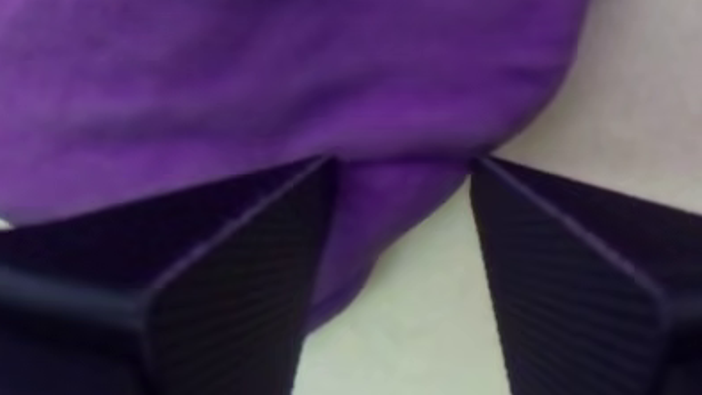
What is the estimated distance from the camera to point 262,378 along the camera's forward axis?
80mm

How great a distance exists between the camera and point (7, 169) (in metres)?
0.159

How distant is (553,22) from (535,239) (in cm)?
4.2

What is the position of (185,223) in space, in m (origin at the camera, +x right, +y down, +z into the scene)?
(-0.018, 0.004, 0.067)

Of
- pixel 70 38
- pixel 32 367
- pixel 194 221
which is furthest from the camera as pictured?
pixel 70 38

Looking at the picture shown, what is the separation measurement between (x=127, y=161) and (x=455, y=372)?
0.312 feet

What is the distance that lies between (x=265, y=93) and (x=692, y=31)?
8.2cm

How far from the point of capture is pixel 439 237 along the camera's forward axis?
136 mm

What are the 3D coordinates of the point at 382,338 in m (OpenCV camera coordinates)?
(0.008, 0.037, 0.156)

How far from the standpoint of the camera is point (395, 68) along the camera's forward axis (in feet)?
0.348

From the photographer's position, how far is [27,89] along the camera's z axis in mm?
142

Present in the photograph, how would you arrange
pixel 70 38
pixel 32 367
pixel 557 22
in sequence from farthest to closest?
pixel 70 38, pixel 557 22, pixel 32 367

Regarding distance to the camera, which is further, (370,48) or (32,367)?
(370,48)

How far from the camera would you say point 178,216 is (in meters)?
0.069

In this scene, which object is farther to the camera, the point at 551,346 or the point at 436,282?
the point at 436,282

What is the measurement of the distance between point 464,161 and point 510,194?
30 millimetres

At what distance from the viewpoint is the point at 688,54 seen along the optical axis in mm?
99

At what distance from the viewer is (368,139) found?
113 mm

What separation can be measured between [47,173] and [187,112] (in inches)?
2.24

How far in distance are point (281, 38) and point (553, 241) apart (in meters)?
0.064

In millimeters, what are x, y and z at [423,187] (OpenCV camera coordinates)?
(14, -2, 116)

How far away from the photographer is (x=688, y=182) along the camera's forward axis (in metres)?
0.110

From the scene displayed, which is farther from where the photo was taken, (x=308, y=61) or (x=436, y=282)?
(x=436, y=282)
